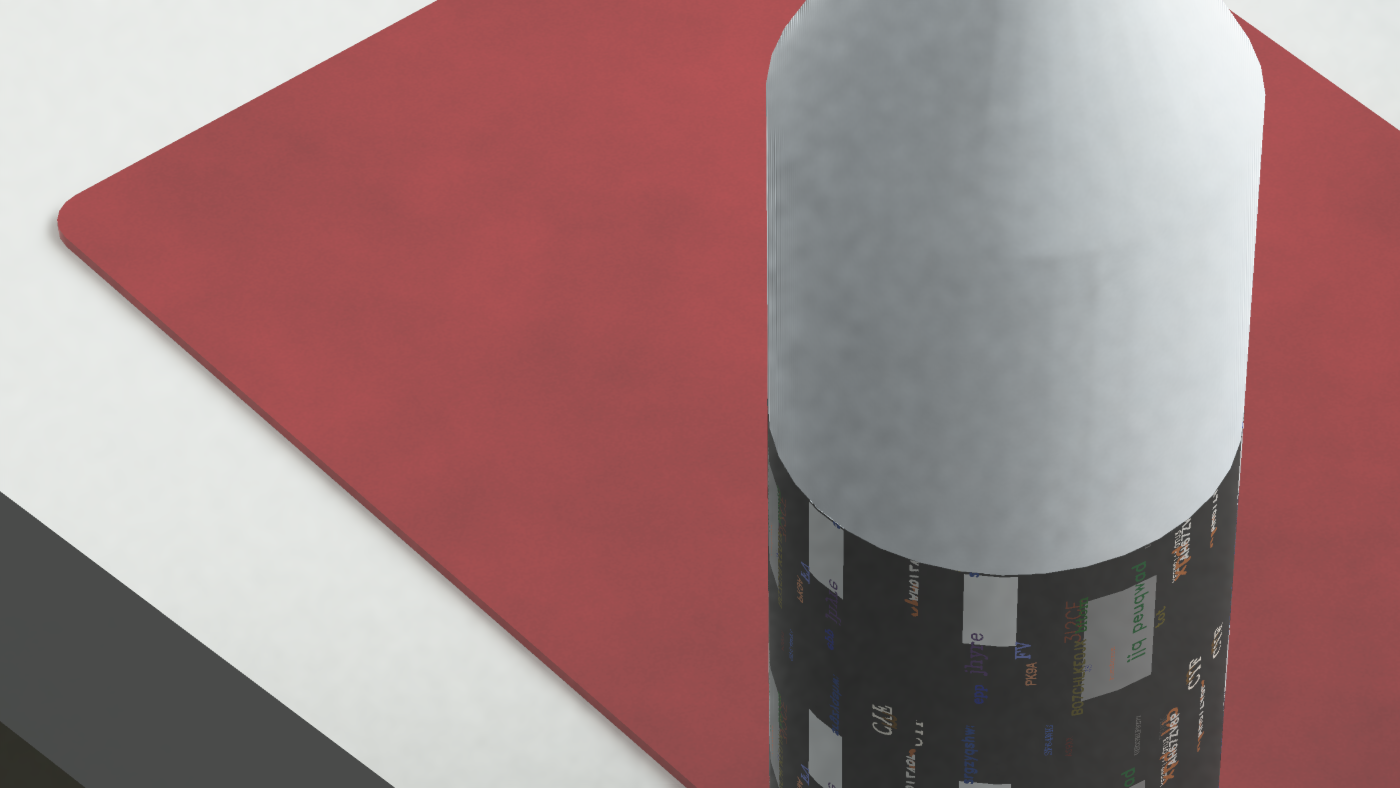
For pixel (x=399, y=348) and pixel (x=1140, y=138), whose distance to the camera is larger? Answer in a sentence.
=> Of pixel (x=399, y=348) and pixel (x=1140, y=138), the one farther from the camera is pixel (x=399, y=348).
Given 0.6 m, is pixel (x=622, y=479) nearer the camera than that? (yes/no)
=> No
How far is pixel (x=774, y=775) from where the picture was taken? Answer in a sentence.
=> Pixel (x=774, y=775) appears at a camera distance of 1.22 m.
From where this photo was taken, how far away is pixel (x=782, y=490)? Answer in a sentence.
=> Pixel (x=782, y=490) sits 1.15 m from the camera.
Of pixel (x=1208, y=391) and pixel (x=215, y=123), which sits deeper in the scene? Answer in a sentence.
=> Comparing pixel (x=1208, y=391) with pixel (x=215, y=123), the object at greater depth is pixel (x=215, y=123).
